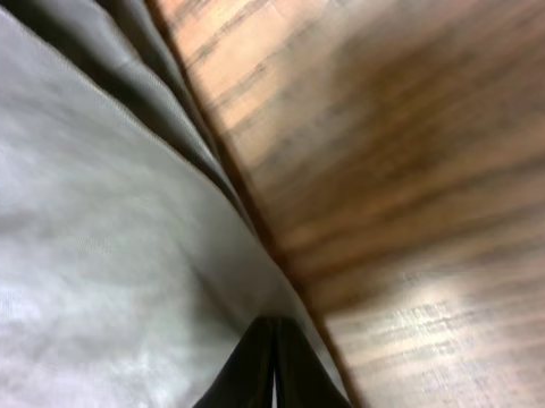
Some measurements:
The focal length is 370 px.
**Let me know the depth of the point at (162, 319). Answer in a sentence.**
Measured from the camera, the point at (162, 319) is 10.8 centimeters away.

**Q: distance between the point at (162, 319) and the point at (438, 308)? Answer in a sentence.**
Measured in 3D, the distance from the point at (162, 319) to the point at (438, 308) is 7.6 centimeters.

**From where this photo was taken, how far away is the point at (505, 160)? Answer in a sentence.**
The picture puts the point at (505, 160) at a depth of 7.5 centimeters.

